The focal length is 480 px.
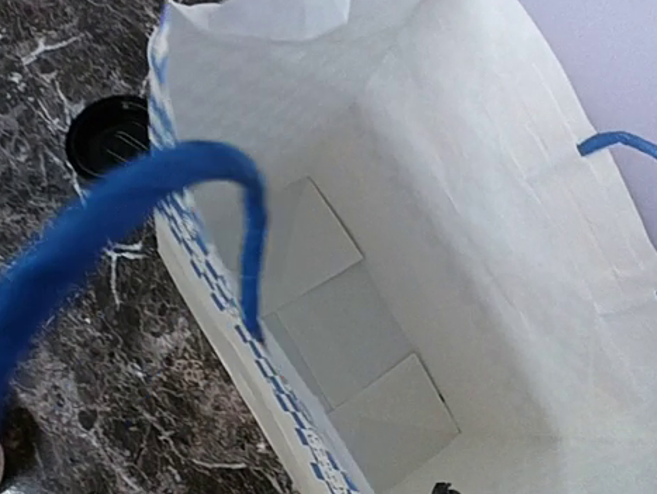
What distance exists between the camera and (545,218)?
23.1 cm

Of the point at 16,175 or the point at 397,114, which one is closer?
the point at 397,114

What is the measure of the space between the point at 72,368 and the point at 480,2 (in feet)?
1.206

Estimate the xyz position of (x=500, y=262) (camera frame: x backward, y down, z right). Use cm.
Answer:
(-28.1, 0.8, 10.4)

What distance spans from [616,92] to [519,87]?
248mm

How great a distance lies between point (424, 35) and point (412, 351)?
0.276 meters

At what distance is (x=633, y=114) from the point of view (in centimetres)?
36.9

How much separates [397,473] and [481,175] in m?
0.270

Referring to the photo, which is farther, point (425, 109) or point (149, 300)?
point (149, 300)

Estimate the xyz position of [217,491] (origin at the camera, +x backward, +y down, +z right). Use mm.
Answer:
(-339, 193, -84)

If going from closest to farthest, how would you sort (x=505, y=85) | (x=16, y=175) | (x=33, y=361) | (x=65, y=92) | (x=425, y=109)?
(x=505, y=85)
(x=425, y=109)
(x=33, y=361)
(x=16, y=175)
(x=65, y=92)

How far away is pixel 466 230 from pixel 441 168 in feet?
0.137

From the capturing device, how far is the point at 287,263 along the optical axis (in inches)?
16.15

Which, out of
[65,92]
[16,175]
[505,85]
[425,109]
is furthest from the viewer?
[65,92]

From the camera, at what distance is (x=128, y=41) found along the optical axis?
0.427 m

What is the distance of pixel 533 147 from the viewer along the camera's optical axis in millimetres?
215

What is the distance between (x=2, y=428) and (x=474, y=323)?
373mm

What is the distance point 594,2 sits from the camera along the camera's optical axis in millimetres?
340

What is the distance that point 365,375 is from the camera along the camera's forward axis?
0.403 m

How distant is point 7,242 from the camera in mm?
341

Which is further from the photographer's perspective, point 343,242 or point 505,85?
point 343,242

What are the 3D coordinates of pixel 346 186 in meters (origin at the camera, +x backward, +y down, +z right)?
(-0.396, -0.050, 0.015)

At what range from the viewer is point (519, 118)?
214 mm
